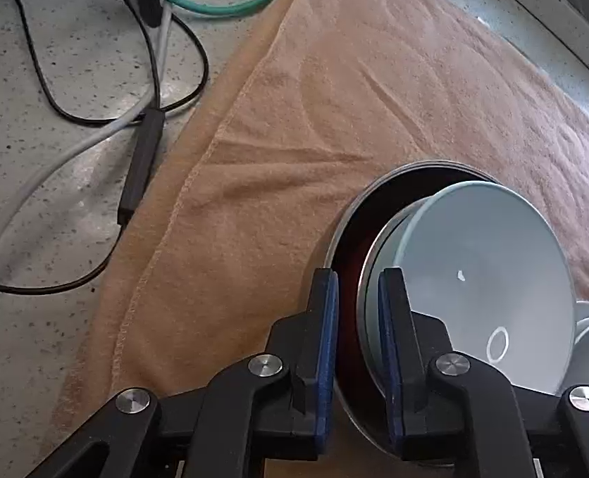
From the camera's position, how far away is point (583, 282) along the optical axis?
0.31 m

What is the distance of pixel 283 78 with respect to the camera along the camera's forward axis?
248 mm

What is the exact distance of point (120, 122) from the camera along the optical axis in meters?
0.22

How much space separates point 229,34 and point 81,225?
16.7 centimetres

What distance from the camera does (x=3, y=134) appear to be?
8.55 inches

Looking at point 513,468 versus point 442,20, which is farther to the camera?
point 442,20

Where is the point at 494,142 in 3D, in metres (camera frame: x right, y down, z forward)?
(0.154, -0.072, 0.303)

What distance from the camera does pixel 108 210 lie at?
0.23 m

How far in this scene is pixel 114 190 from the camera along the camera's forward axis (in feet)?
0.78

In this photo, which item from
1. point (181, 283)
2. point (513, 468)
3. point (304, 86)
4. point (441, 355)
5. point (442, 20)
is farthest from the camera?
point (442, 20)

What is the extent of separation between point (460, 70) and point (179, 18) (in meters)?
0.22

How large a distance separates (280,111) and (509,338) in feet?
0.57

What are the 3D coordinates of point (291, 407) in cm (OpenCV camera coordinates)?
(-0.1, 3.2, 7.9)

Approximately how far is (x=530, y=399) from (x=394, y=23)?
0.30 meters

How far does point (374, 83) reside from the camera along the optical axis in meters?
0.27

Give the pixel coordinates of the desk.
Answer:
(14, 194)

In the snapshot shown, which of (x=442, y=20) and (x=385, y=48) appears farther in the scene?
(x=442, y=20)

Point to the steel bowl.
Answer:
[345, 222]

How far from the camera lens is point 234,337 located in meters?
0.21
